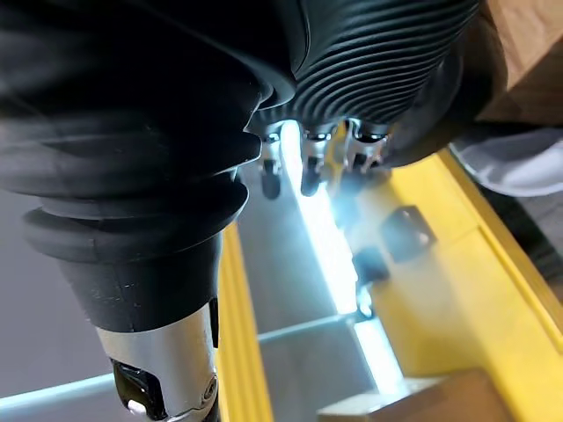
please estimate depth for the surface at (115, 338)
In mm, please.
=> 79 mm
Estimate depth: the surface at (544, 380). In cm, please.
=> 44.2 cm
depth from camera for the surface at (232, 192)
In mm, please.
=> 73 mm
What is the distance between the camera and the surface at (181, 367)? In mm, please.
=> 88 mm
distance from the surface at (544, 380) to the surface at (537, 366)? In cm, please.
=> 2.4 cm
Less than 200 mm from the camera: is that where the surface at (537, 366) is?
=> no
